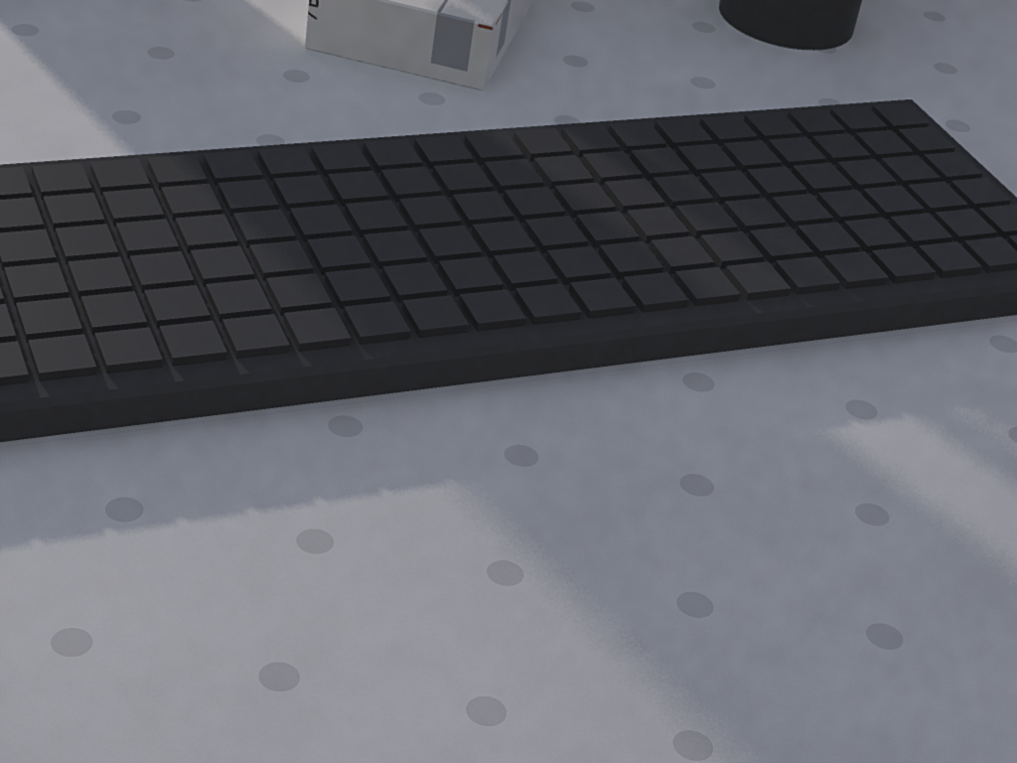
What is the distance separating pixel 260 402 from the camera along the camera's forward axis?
0.564m

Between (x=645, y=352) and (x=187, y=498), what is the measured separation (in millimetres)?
159

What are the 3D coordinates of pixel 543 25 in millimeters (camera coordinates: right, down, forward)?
(15, -149, 803)

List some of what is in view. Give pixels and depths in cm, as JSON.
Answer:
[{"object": "keyboard", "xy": [479, 257], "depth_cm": 62.0}]

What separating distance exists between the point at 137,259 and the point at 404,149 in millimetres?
118

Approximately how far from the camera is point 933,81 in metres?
0.812

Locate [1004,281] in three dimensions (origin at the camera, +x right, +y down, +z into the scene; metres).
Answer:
(0.170, -0.034, 0.660)

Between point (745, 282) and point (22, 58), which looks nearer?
point (745, 282)

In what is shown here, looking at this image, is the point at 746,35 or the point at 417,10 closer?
the point at 417,10

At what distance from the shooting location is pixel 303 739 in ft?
1.529

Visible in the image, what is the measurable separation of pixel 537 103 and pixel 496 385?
18.8cm

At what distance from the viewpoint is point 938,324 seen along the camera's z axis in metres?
0.656

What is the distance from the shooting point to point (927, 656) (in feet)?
1.713

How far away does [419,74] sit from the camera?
75.0 centimetres

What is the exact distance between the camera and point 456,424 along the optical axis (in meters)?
0.575

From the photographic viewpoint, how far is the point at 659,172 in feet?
2.237

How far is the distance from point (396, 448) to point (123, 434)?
0.078 meters

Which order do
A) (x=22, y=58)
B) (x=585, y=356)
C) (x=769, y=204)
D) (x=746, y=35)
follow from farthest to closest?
(x=746, y=35) > (x=22, y=58) > (x=769, y=204) > (x=585, y=356)
